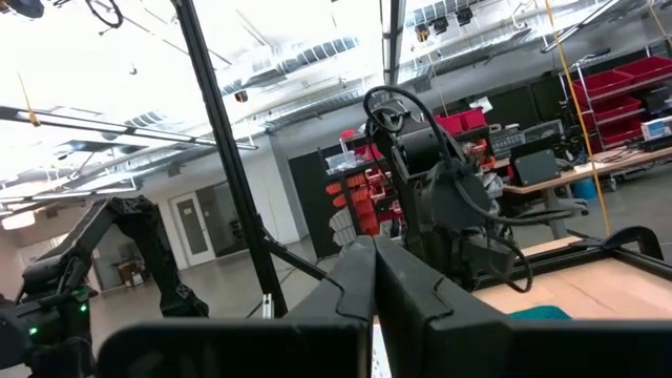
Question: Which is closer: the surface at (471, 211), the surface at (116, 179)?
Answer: surface at (471, 211)

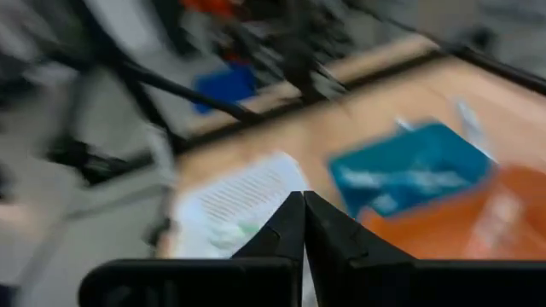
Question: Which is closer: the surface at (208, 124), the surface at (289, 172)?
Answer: surface at (289, 172)

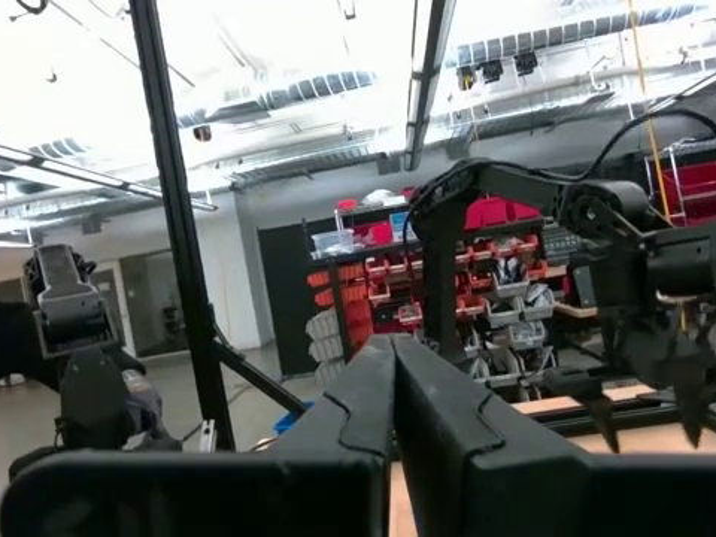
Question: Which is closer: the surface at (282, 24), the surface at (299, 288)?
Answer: surface at (282, 24)

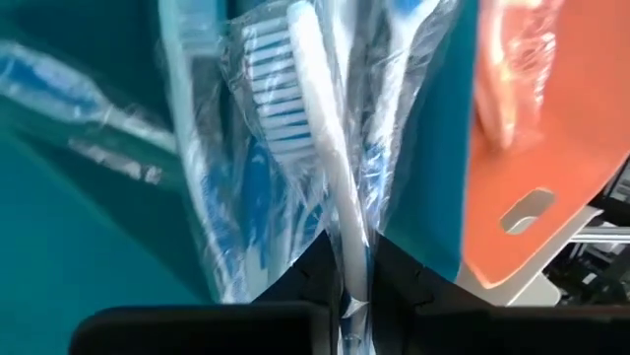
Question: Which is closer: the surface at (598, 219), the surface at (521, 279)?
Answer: surface at (521, 279)

